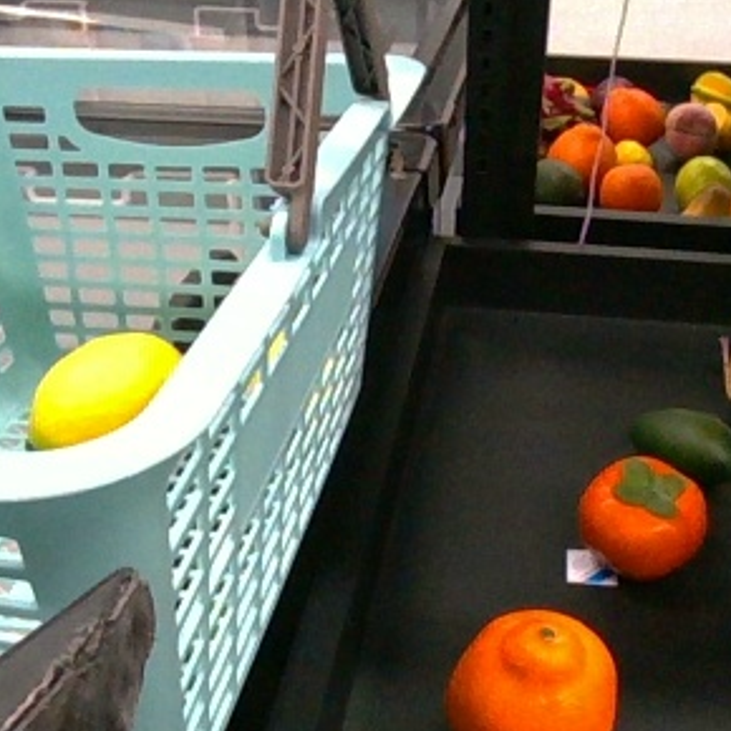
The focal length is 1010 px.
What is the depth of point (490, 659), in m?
0.525
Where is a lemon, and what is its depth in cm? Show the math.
Pixel: (104, 389)
Opposite edges: (28, 435), (166, 342)
Span in pixels = sqrt((166 - 28)^2 + (435 - 342)^2) = 166 px
Actual span: about 7.8 cm
Distance from the camera = focal length * actual span / span in pixels = 1010 * 7.8 / 166 = 47.5 cm
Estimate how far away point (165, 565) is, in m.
0.259
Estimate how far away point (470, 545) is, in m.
0.718
